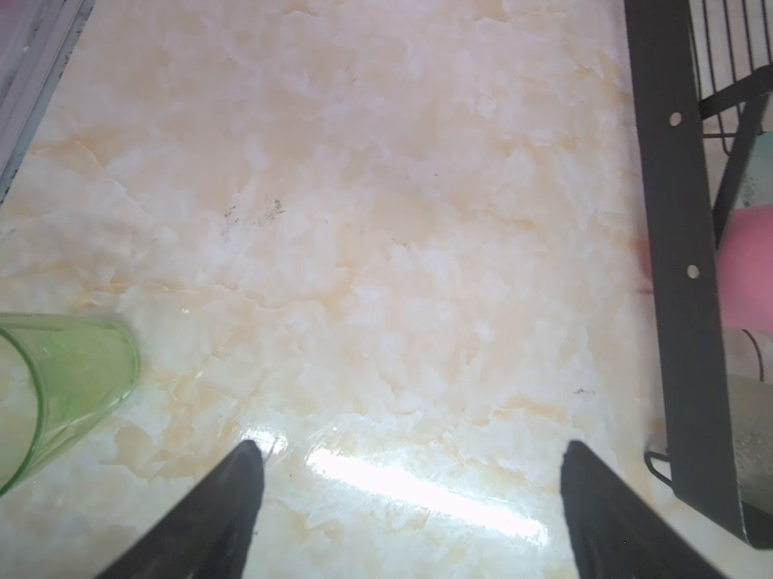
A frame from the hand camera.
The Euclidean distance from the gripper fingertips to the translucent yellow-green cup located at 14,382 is 12 in.
